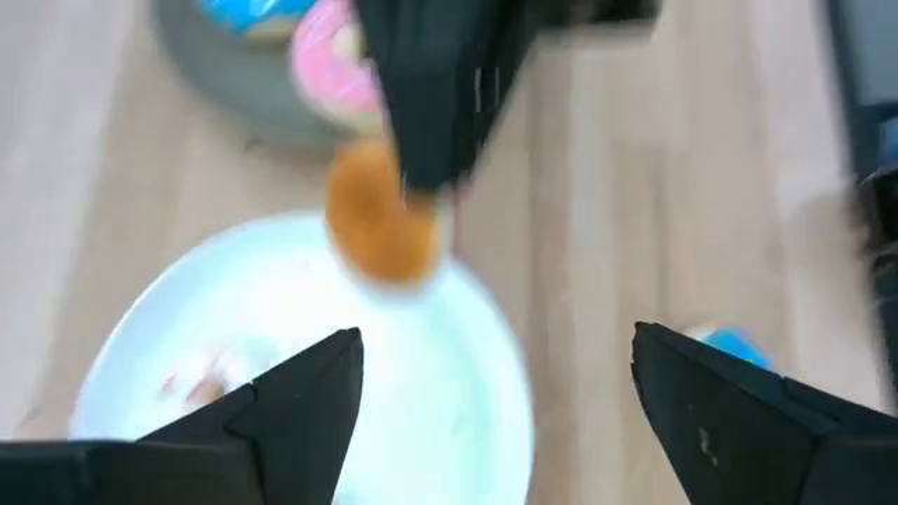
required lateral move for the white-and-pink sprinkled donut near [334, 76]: left
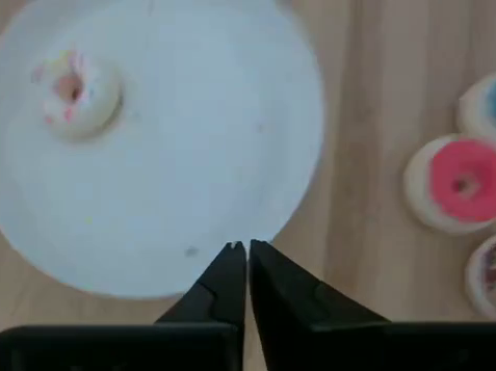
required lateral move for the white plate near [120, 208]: left
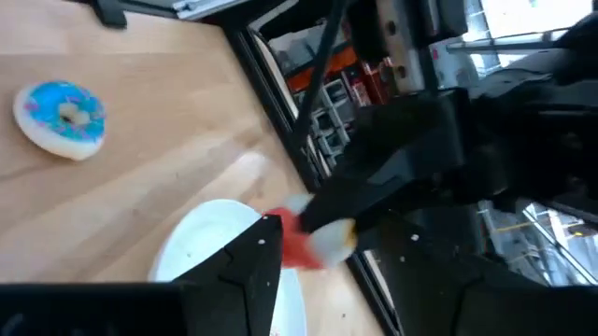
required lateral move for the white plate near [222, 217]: left
